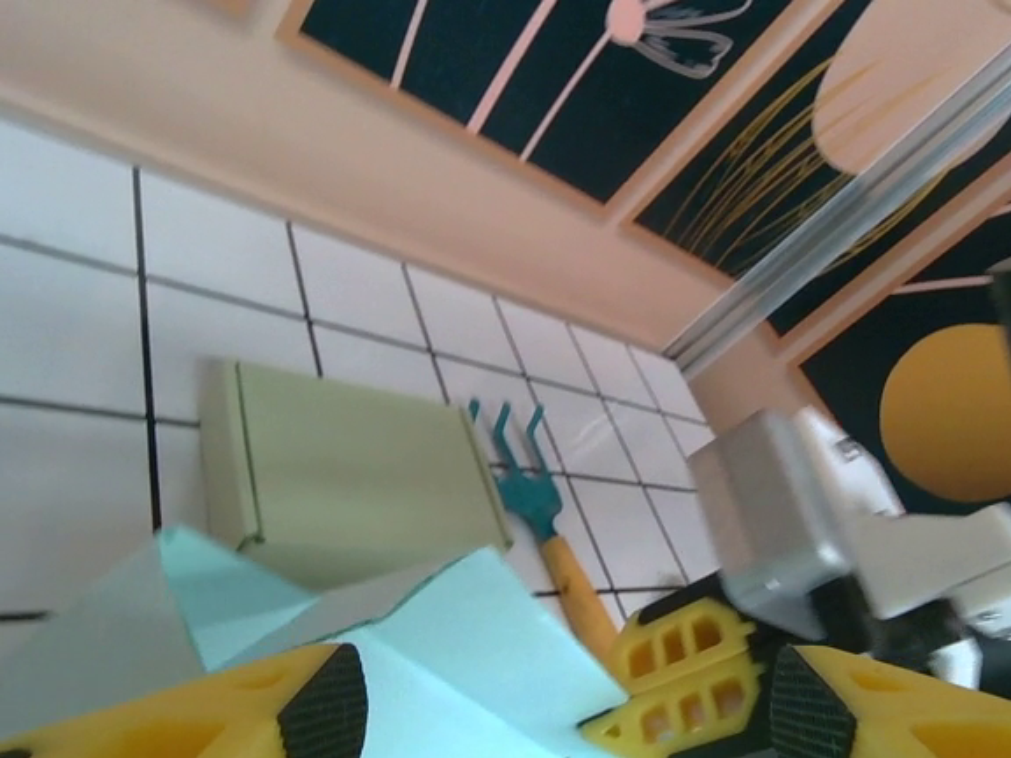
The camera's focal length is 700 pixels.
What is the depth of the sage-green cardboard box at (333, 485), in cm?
36.5
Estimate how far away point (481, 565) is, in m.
0.144
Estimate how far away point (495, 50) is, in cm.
49.7
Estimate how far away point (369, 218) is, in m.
0.569
